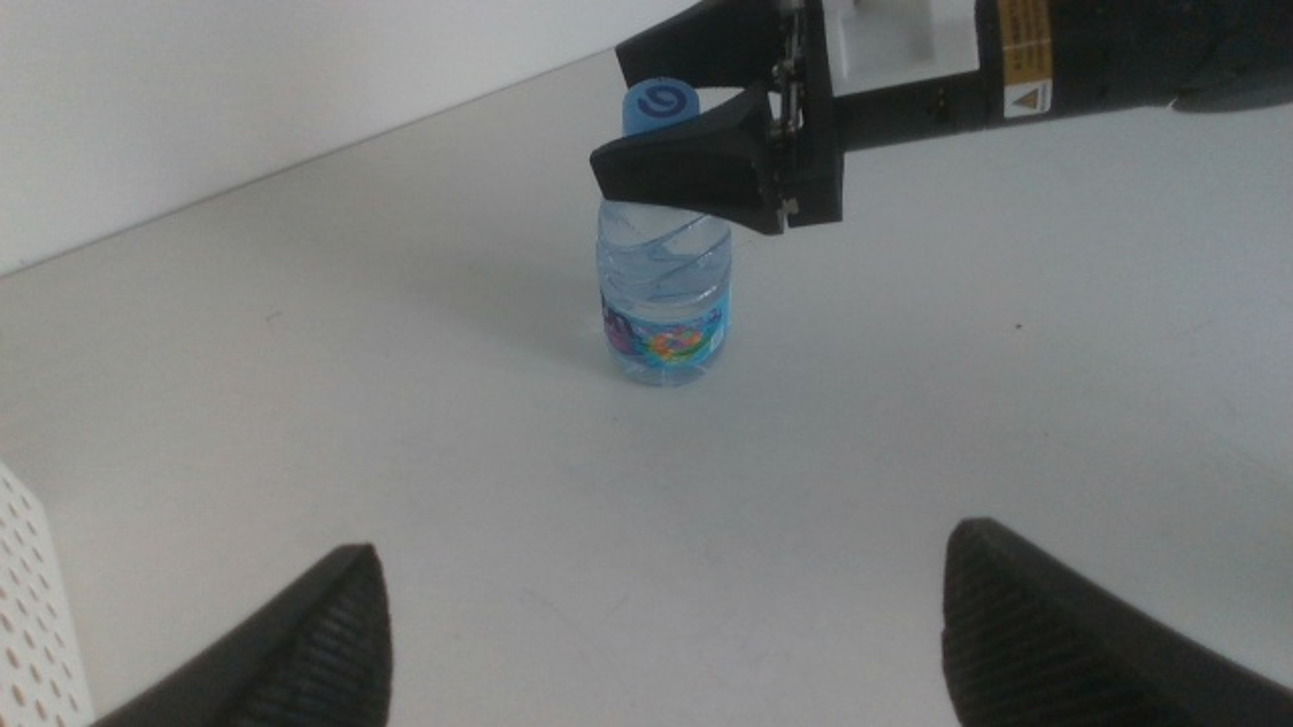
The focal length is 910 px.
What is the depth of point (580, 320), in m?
0.515
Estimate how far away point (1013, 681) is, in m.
0.101
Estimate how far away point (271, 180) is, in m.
0.600
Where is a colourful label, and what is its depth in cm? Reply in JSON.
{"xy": [665, 344], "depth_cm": 44.9}
